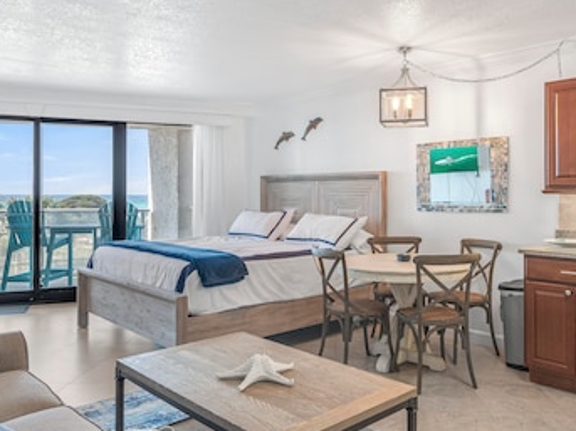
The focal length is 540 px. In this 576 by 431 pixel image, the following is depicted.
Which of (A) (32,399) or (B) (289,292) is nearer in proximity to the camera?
(A) (32,399)

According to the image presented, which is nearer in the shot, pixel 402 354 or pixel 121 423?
pixel 121 423

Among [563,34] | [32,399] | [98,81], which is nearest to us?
[32,399]

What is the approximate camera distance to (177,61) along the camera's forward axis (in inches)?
184

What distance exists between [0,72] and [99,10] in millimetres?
2321

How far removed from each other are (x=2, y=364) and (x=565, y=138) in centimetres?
351

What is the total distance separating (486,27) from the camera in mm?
3516

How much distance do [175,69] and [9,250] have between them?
3085mm

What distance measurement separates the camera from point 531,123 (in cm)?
408

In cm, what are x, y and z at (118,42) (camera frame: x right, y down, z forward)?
(-123, -128, 408)

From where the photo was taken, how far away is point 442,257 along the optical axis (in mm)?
3382

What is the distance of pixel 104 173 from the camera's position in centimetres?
676

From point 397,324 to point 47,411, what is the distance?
2.30m

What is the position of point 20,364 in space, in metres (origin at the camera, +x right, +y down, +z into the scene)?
(-1.22, 0.68, 2.69)

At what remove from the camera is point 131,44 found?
413 centimetres

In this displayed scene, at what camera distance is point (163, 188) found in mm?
7332

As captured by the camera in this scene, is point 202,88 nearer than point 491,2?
No

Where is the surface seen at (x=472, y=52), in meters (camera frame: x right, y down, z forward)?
(1.49, -1.31, 4.17)

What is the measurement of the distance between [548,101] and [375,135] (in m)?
2.04

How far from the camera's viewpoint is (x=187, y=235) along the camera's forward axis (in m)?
7.31

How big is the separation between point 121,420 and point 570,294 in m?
2.62

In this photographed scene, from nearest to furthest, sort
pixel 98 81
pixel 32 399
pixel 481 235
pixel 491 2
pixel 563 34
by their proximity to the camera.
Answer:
pixel 32 399 < pixel 491 2 < pixel 563 34 < pixel 481 235 < pixel 98 81

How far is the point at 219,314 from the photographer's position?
4109 millimetres
